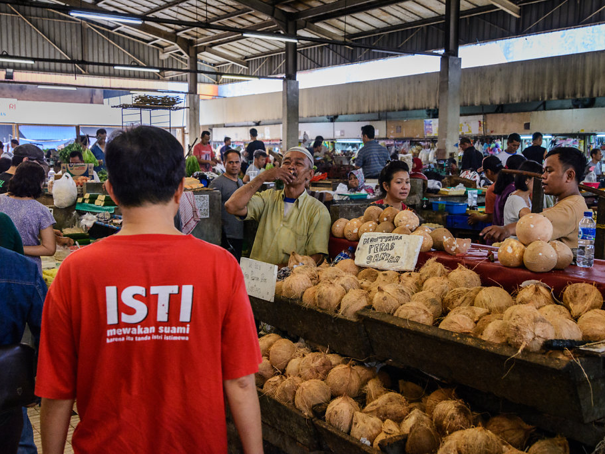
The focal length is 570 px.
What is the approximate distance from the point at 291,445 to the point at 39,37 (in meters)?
20.7

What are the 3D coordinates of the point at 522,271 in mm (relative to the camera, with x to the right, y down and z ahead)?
(1002, 205, 2579)

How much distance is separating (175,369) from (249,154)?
507 inches

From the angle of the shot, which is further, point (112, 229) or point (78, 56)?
point (78, 56)

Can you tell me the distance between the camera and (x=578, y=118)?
1236 centimetres

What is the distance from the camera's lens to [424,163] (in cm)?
1429

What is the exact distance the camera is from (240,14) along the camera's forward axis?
55.5 feet

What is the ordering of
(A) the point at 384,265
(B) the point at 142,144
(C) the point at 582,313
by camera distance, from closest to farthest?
(B) the point at 142,144, (C) the point at 582,313, (A) the point at 384,265

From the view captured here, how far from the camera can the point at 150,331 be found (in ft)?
4.85

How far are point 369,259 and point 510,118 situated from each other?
11728mm

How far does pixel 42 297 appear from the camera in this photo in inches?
97.2

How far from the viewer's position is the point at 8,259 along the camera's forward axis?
2370mm

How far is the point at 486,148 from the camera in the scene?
1410 cm

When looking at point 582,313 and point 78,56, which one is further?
point 78,56

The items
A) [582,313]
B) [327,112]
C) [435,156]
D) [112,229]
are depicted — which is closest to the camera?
[582,313]

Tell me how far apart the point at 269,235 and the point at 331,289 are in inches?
50.1

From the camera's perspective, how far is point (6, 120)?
2174 centimetres

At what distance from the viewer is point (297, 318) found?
295cm

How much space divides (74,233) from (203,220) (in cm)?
154

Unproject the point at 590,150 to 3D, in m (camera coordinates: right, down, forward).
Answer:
(6.34, -1.70, 12.46)

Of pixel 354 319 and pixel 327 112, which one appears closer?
pixel 354 319

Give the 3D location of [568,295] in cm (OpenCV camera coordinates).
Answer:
(110, 28, 232)

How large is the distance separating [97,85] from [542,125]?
16876mm
